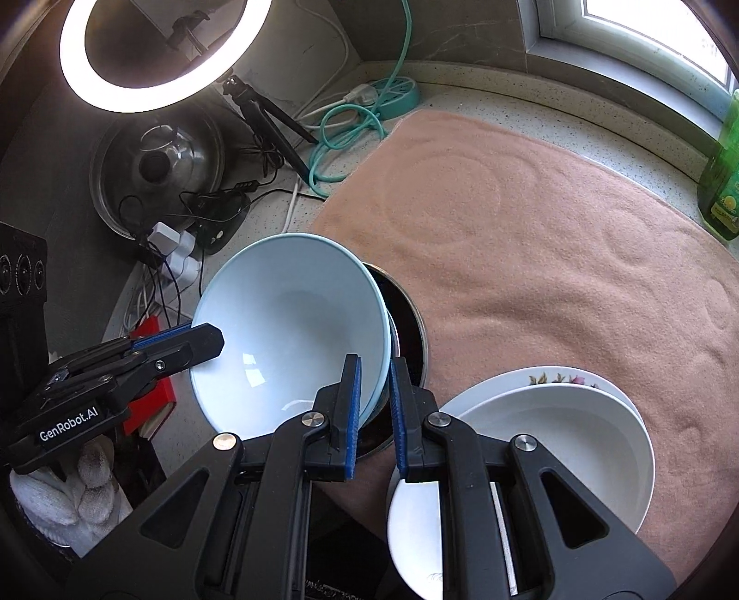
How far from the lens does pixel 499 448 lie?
6.8cm

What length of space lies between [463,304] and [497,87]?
38.5 centimetres

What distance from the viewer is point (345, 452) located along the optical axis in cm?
6.8

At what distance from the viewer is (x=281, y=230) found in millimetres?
394

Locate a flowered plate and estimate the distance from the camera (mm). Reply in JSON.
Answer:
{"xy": [554, 376], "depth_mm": 156}

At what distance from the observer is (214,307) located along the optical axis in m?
0.15

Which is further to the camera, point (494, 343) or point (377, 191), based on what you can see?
point (377, 191)

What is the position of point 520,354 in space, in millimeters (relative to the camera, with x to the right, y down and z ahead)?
(115, 49, 195)

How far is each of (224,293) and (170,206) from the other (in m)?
0.45

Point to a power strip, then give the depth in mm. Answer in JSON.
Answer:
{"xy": [176, 249], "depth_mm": 410}

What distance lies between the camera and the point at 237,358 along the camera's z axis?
15.3 centimetres

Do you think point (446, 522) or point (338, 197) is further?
point (338, 197)

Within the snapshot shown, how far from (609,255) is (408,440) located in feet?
0.79

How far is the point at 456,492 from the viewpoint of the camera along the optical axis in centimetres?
5.0

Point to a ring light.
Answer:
(153, 56)

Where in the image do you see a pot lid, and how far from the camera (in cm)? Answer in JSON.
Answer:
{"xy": [153, 171], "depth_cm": 38.6}

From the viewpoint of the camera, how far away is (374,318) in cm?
12.2

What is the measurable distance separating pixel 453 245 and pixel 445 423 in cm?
19.7

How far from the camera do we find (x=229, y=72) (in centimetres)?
25.0

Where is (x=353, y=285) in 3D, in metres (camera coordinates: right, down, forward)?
(-0.008, -0.003, 0.130)

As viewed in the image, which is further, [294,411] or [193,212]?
[193,212]

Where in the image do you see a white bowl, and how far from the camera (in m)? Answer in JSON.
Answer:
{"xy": [564, 443], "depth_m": 0.139}
